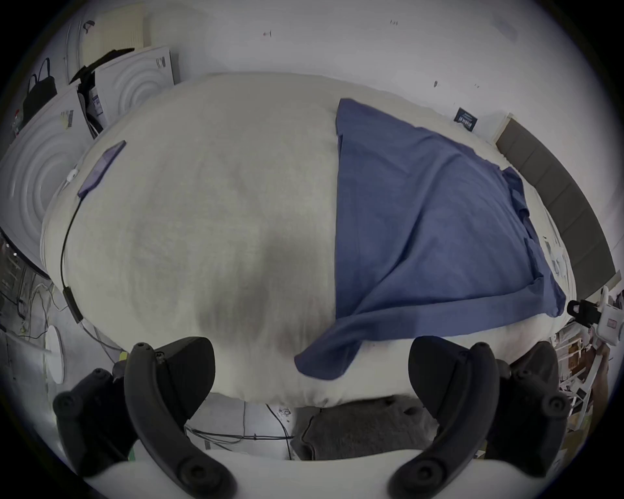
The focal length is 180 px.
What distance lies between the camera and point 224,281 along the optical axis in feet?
0.45

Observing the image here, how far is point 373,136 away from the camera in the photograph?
25.8 cm

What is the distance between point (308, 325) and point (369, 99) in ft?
2.00

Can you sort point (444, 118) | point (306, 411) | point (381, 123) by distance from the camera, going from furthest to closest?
point (444, 118) > point (381, 123) > point (306, 411)

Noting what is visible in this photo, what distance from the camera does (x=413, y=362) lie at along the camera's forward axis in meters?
0.07

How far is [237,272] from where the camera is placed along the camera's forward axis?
140 mm

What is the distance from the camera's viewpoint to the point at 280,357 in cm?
12.3

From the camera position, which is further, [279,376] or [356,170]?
[356,170]

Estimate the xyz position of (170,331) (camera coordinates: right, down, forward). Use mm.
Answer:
(-119, 68, 115)

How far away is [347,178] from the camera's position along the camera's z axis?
199 millimetres

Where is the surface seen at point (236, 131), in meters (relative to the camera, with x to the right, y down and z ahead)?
(-0.113, -0.178, 0.224)

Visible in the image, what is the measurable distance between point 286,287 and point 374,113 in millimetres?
422

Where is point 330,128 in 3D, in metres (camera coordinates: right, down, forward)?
(0.030, -0.194, 0.252)

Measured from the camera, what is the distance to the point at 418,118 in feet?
1.36

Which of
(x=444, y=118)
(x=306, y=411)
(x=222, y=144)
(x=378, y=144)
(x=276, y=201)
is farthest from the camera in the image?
(x=444, y=118)

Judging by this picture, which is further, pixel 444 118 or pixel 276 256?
pixel 444 118

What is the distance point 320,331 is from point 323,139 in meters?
0.24

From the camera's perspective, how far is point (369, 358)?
13.3 cm

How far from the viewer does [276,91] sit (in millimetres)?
345

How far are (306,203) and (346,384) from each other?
0.549 feet

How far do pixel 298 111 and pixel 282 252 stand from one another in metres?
0.29

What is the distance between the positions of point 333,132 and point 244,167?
0.499 ft

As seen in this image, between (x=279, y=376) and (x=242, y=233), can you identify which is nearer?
(x=279, y=376)
